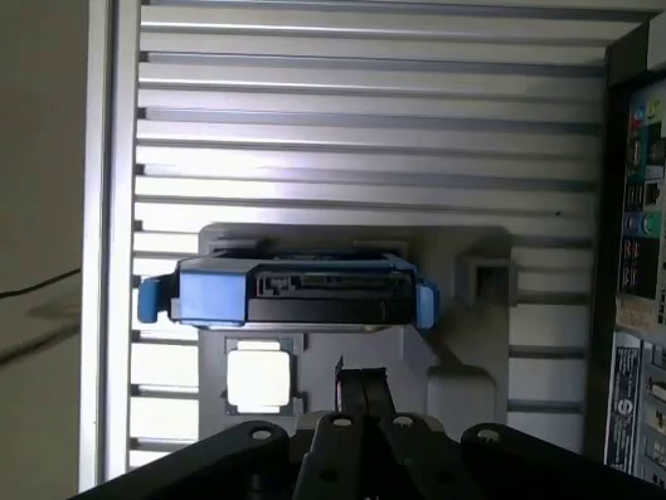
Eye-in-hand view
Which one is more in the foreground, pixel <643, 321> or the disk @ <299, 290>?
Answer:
The nearer one is the disk @ <299, 290>.
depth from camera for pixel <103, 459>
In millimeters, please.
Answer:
Looks like 362 millimeters.
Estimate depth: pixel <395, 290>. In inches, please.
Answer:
It's about 7.8 inches away.
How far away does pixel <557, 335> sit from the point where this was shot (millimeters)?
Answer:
Estimated at 364 millimeters.
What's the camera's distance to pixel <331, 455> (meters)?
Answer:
Looks like 0.096 meters.
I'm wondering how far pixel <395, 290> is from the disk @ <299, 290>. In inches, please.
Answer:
1.5 inches
